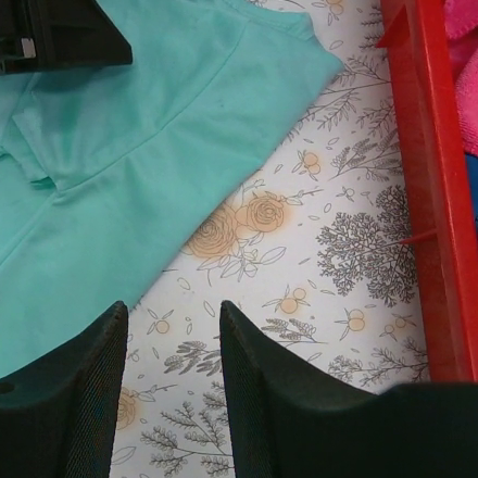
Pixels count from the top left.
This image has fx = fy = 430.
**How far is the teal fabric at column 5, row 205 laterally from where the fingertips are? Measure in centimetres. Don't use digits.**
left: twelve centimetres

